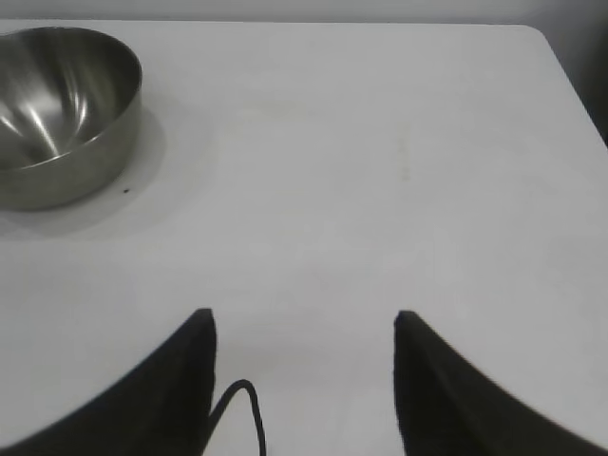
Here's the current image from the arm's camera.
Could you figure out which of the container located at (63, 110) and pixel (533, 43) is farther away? pixel (533, 43)
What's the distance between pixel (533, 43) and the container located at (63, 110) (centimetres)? roughly 53.0 cm
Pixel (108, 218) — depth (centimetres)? roughly 41.1 cm
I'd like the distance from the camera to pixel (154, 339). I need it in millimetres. roughly 339 mm
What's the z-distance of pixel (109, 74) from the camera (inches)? roughly 17.7 in
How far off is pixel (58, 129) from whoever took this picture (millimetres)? roughly 461 mm
